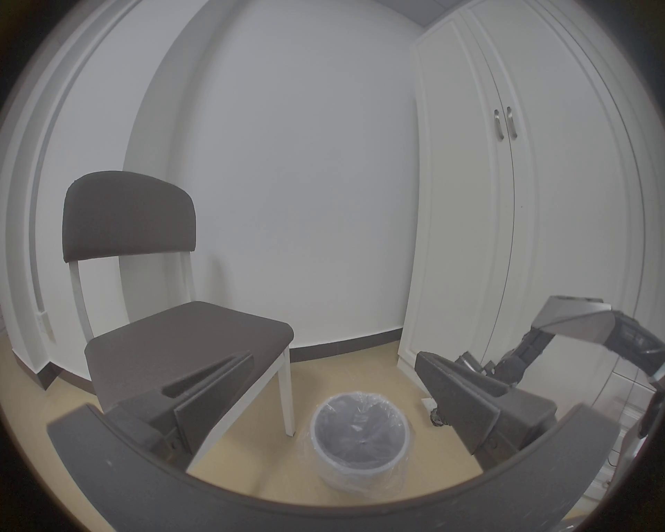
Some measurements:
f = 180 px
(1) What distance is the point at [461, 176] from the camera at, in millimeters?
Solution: around 505mm
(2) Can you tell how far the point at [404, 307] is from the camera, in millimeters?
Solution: around 1067mm
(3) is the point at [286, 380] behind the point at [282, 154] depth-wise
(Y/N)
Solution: N
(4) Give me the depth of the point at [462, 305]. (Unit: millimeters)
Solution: around 523mm
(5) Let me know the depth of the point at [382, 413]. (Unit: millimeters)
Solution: around 381mm
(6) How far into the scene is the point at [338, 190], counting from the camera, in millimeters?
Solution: around 790mm
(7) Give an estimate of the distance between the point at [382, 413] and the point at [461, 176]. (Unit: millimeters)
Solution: around 787mm
